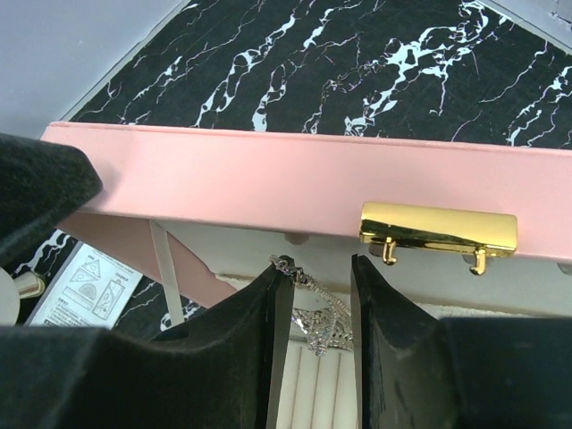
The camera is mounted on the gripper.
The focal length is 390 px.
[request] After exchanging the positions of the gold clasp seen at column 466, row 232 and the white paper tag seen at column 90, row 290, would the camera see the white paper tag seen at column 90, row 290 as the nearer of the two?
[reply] Yes
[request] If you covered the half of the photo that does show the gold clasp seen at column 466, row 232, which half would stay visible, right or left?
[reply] Left
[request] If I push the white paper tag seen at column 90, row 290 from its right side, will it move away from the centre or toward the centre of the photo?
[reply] Away from the centre
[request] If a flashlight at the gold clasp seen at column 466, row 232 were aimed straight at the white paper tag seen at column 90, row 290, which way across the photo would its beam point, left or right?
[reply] Left
